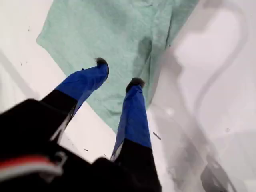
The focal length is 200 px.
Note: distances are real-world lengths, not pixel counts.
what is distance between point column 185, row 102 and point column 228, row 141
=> 7.5 centimetres.
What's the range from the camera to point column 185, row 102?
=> 28.1 centimetres.
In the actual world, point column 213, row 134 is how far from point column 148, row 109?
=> 9.8 centimetres.
